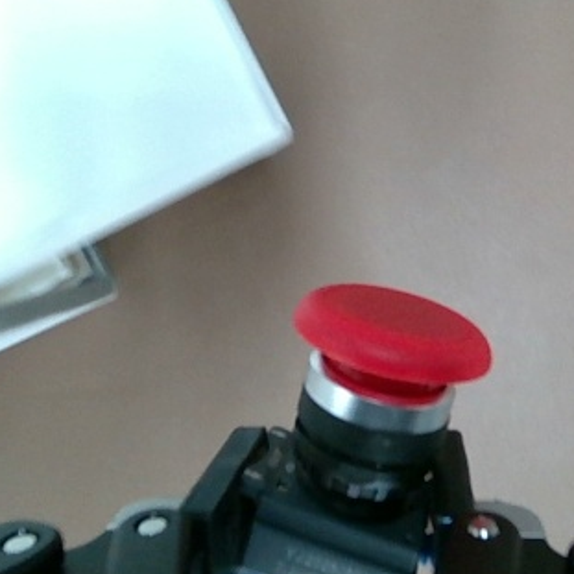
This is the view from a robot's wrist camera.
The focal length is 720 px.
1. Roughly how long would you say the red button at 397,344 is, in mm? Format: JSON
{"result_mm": 38}
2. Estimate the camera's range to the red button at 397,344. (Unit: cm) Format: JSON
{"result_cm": 13.1}
